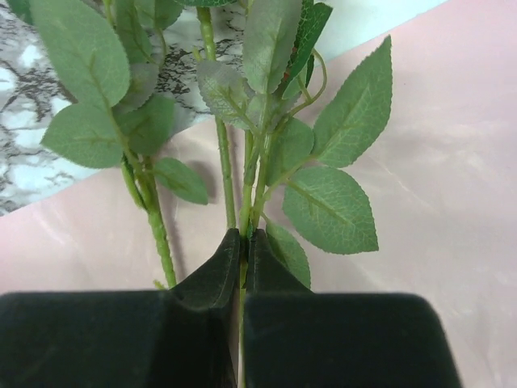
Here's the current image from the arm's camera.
(1) How wide do my fingers need to spread to hold the broad leaf at pixel (325, 205)? In cm, please.
Solution: 3.5
(2) Need depth of the broad leaf at pixel (325, 205) from the camera. In cm, please.
Solution: 13.0
(3) Calculate the distance from the broad leaf at pixel (325, 205) to the thin green flower stem at pixel (203, 12). In cm, please.
Solution: 11.5
(4) What depth does the camera see the thin green flower stem at pixel (203, 12) at? In cm, please.
Solution: 15.9
